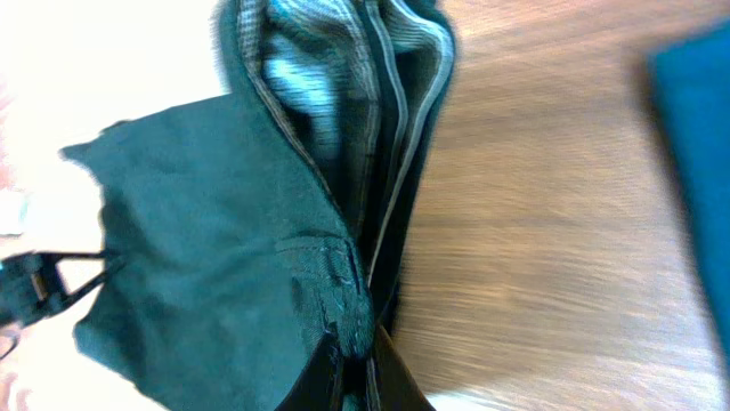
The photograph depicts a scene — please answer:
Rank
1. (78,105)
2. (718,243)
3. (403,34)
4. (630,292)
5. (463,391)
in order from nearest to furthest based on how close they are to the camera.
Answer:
(718,243) → (630,292) → (403,34) → (463,391) → (78,105)

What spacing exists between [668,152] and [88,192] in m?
0.54

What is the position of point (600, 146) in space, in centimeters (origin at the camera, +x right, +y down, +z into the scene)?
(12.6, -3.0, 19.4)

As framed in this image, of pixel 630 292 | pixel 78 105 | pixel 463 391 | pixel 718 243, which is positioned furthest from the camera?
pixel 78 105

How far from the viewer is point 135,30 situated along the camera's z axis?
1.254 feet

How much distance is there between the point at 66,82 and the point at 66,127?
0.183 feet

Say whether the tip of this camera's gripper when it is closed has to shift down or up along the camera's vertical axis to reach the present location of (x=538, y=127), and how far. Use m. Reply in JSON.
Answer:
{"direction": "up", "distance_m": 0.078}

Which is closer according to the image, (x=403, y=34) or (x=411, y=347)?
(x=403, y=34)

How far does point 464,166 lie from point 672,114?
10.2cm

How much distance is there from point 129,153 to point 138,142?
0.063 feet

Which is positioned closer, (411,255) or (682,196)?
(682,196)

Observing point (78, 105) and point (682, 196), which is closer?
point (682, 196)

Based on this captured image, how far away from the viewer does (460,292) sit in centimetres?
23.8

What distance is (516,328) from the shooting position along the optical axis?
223 millimetres

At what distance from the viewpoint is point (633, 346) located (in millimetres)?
195

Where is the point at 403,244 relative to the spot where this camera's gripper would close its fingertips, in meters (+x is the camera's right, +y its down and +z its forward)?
(0.029, -0.007, 0.160)

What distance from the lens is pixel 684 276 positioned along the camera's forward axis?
182 millimetres

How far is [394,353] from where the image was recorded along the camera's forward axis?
0.07 metres

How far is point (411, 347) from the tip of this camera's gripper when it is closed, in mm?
181

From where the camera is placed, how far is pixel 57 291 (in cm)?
35.4

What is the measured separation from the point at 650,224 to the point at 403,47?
0.16 meters

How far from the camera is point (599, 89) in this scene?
0.19m

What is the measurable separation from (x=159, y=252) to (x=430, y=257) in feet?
0.91

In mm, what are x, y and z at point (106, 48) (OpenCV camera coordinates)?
(-287, -175, 412)

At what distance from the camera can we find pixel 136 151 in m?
0.38

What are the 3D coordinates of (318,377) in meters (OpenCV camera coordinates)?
(-0.007, 0.030, 0.064)

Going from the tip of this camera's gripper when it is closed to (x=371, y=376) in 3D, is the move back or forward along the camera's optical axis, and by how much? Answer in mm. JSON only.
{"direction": "back", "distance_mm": 29}
